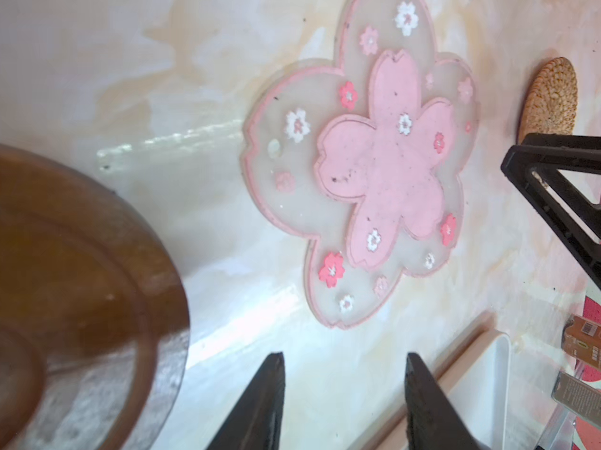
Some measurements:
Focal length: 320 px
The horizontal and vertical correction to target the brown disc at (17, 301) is 0.08m to the left and 0.03m up.
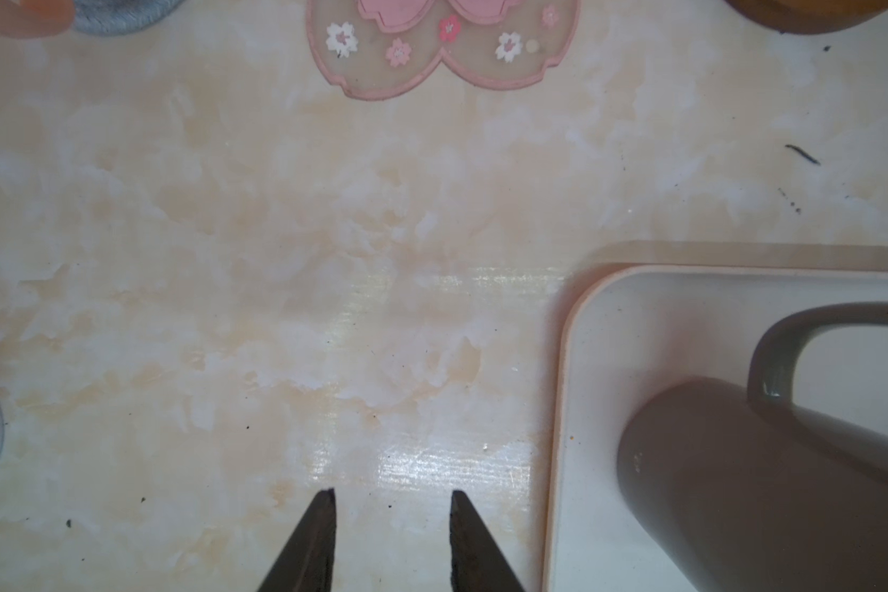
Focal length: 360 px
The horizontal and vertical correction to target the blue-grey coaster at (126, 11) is 0.12m to the left and 0.13m up.
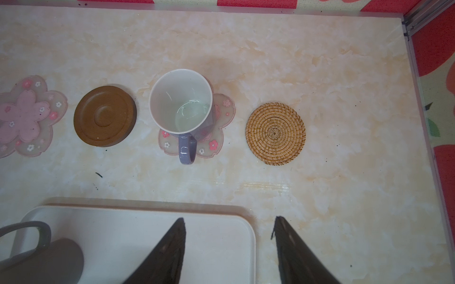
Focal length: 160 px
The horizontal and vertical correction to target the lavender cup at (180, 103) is 0.09m to the left and 0.01m up.
